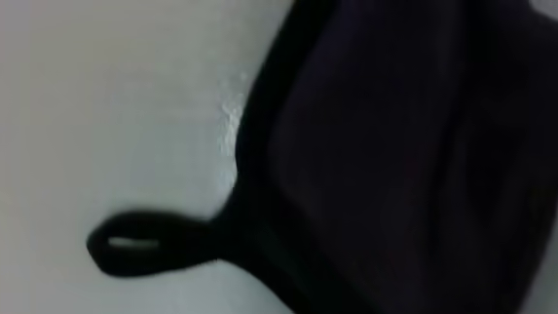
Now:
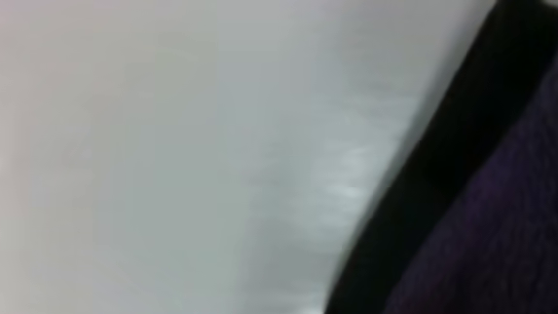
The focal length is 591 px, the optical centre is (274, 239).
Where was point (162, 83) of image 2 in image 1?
out of view
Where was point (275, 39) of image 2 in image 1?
out of view
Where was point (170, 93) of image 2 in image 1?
out of view
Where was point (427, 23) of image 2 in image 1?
out of view
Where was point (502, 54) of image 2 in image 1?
out of view
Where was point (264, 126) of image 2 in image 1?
out of view
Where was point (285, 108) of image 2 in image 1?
out of view
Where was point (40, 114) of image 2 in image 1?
out of view
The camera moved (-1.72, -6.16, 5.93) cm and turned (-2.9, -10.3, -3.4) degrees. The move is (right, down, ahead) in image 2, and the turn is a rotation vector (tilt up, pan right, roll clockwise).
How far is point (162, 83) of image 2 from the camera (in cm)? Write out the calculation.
Match in image 1: out of view, so can't triangulate
Depth by eye: about 12.0 cm
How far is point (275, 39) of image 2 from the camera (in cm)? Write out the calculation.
Match in image 1: out of view, so can't triangulate
Depth by eye: about 11.5 cm
